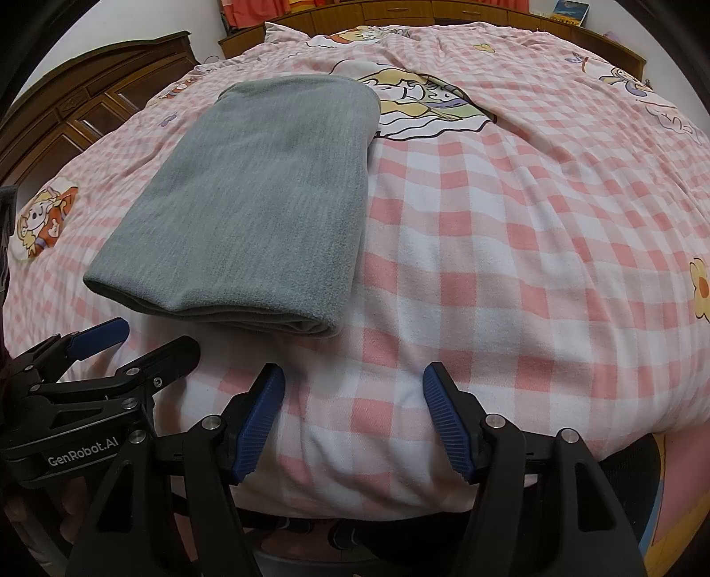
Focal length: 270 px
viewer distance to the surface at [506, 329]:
9.8 centimeters.
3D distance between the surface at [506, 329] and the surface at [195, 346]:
14.5 centimeters.
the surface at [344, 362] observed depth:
10.8 centimeters.
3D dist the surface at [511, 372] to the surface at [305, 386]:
8.3 centimeters.
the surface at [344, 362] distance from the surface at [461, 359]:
4.7 centimeters.
